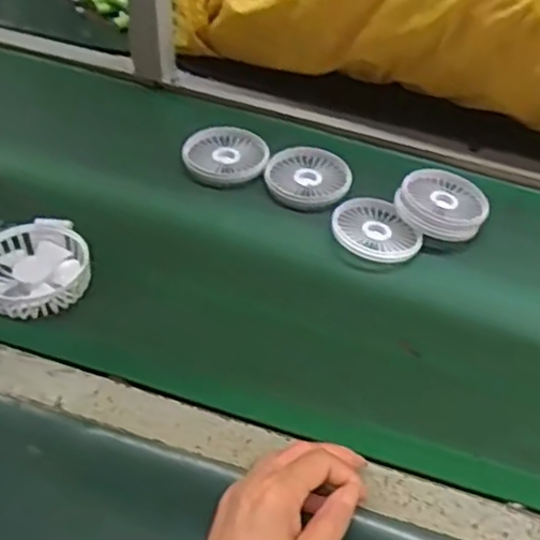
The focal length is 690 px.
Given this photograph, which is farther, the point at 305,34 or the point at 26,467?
the point at 305,34

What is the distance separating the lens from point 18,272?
60.6 centimetres

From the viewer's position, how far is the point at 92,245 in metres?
0.599

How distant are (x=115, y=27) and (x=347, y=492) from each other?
722 millimetres

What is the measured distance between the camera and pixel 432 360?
647mm

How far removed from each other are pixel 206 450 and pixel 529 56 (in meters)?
0.500

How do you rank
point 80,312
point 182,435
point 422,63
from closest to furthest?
point 182,435 → point 80,312 → point 422,63

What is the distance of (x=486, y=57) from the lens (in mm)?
706

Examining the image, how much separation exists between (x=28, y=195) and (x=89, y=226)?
0.379 ft

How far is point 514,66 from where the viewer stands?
0.698m

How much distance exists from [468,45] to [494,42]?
2.7 centimetres

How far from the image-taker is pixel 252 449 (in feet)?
1.616

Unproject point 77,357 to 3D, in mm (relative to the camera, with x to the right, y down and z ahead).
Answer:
(-165, 76, 613)

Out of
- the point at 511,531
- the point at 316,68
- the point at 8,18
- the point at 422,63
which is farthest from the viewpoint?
the point at 8,18

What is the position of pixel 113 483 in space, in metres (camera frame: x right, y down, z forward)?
(-0.104, 0.143, 0.465)

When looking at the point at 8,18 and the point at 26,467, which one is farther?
the point at 8,18

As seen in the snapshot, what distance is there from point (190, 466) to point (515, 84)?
1.682 ft

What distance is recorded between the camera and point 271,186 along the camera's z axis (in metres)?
0.707

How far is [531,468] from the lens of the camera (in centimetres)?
64.8

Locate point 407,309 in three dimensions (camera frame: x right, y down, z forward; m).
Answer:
(0.131, 0.037, 0.646)

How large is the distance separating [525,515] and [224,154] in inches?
18.26

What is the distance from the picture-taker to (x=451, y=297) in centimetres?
65.1

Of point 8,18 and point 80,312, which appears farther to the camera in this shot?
point 8,18
